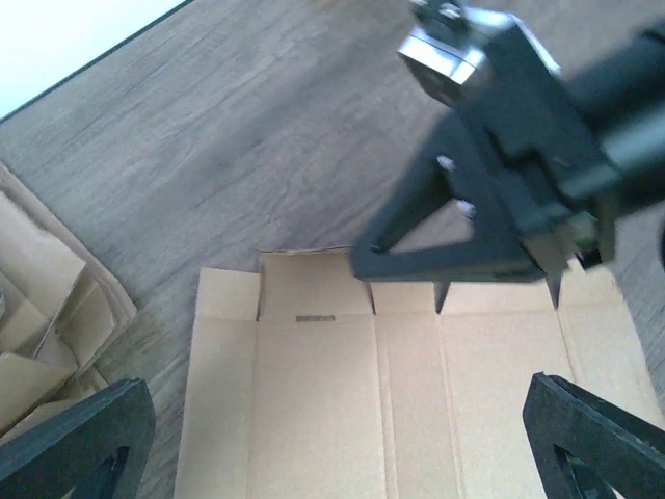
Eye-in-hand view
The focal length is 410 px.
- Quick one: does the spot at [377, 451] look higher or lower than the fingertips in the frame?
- Lower.
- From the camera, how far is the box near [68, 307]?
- 330 mm.
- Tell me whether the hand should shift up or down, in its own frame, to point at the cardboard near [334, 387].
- Down.
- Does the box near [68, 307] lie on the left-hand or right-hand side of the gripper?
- Left.
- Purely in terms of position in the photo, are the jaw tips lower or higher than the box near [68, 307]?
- Lower.
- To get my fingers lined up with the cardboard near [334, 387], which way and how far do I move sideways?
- Left: 3 mm.
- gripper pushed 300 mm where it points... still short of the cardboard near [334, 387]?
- No.
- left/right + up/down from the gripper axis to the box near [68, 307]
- Left: 221 mm / down: 108 mm.
